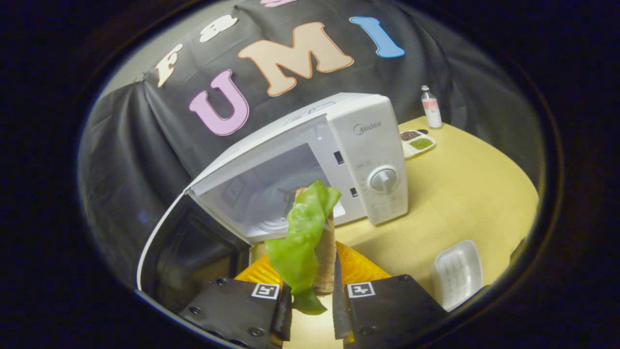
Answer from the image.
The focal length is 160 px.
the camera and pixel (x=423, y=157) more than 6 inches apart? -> Yes.
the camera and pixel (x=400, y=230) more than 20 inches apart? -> No.
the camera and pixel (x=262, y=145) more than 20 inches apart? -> No.
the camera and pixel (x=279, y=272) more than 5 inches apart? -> No.
